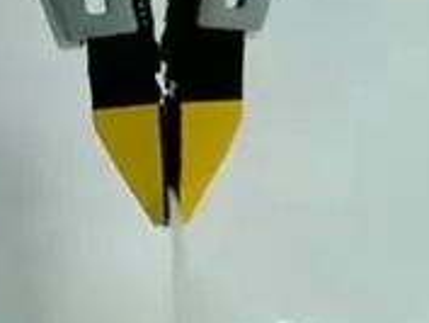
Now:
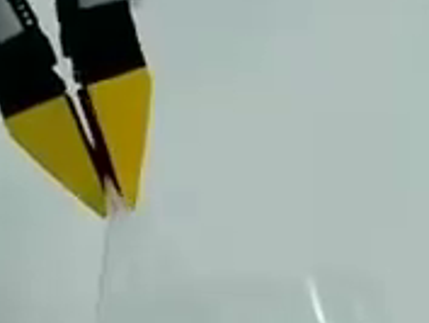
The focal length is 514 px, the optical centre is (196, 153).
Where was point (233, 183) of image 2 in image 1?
[304, 203]
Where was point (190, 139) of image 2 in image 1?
[264, 151]
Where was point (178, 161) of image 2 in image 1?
[250, 172]
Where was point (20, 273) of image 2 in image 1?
[76, 269]
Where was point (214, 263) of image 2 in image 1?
[279, 285]
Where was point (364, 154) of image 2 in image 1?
out of view
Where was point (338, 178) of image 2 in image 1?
[407, 211]
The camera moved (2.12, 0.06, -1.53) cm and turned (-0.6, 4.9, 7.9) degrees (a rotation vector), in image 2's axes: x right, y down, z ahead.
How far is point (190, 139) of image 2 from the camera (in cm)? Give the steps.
In image 1: (264, 151)
Lens distortion: small
With the camera's turn undone = (264, 151) rotated by (0.6, -4.9, -7.9) degrees = (219, 139)
Disparity in x = 219 - 190 = 29 px
Pixels from centre = 219 - 196 = 23 px
Depth = (focal length * move right - pixels from centre * move ahead) / disparity = (514 * 2.12 - 23 * (-1.53)) / 29 = (1089.68 - (-35.19)) / 29 = 1124.87 / 29 = 38.8 cm
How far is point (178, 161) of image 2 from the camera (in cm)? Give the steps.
In image 1: (250, 172)
Lens distortion: small
With the camera's turn undone = (250, 172) rotated by (0.6, -4.9, -7.9) degrees = (208, 162)
Disparity in x = 208 - 178 = 30 px
Pixels from centre = 208 - 196 = 12 px
Depth = (focal length * move right - pixels from centre * move ahead) / disparity = (514 * 2.12 - 12 * (-1.53)) / 30 = (1089.68 - (-18.36)) / 30 = 1108.04 / 30 = 36.9 cm
